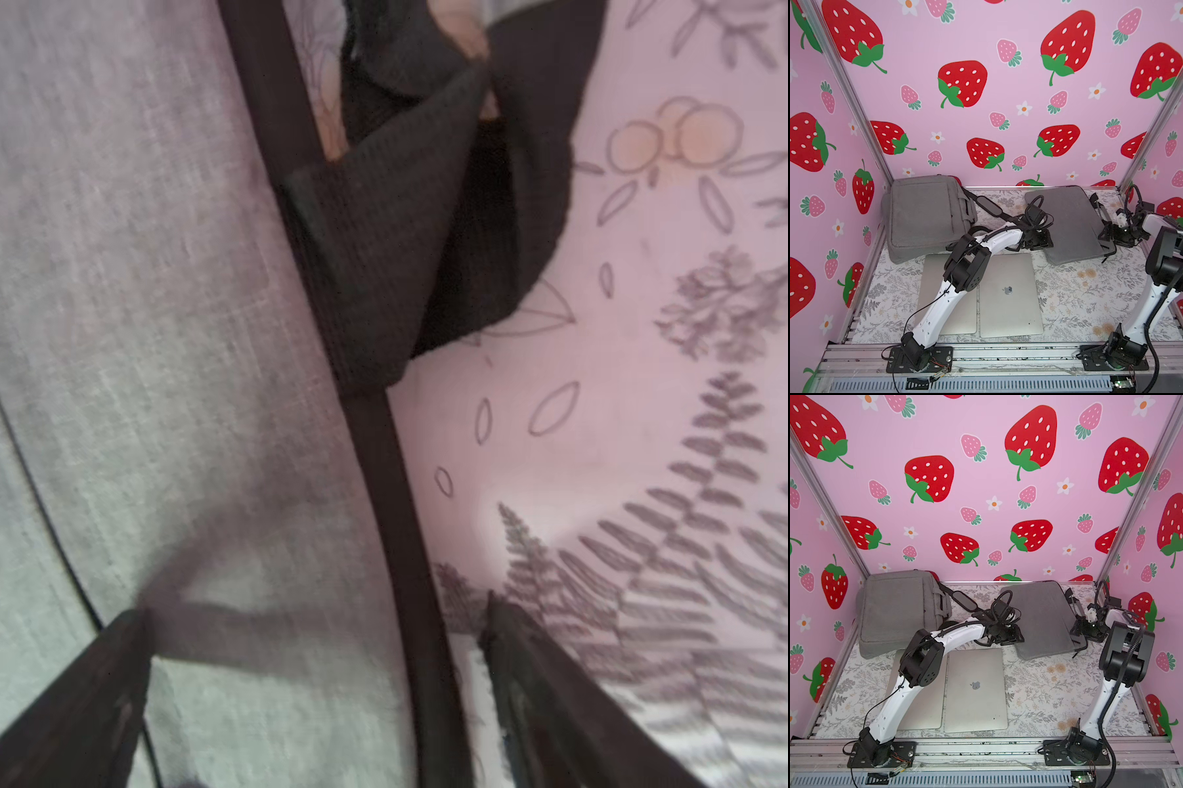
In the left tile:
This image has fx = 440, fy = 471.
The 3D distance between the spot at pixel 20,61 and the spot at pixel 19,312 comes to 4.0 cm.
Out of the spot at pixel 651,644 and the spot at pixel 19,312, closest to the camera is the spot at pixel 19,312.
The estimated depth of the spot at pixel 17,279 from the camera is 7.0 cm.
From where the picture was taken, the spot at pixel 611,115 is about 8.7 cm away.
